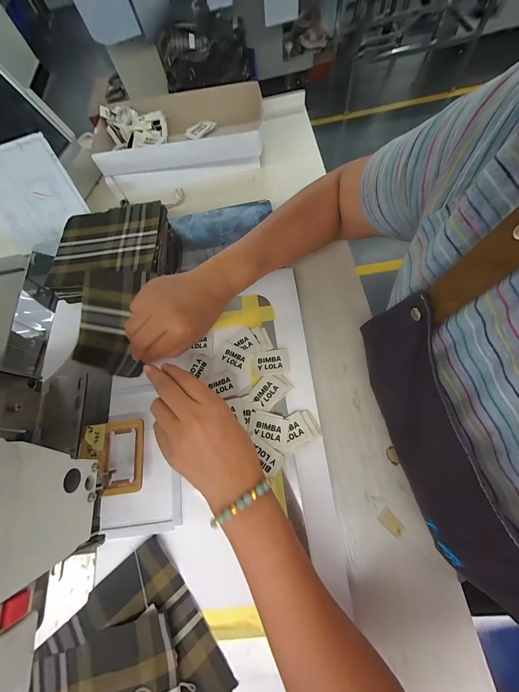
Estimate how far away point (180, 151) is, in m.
0.429
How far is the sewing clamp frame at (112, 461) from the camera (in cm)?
28.9
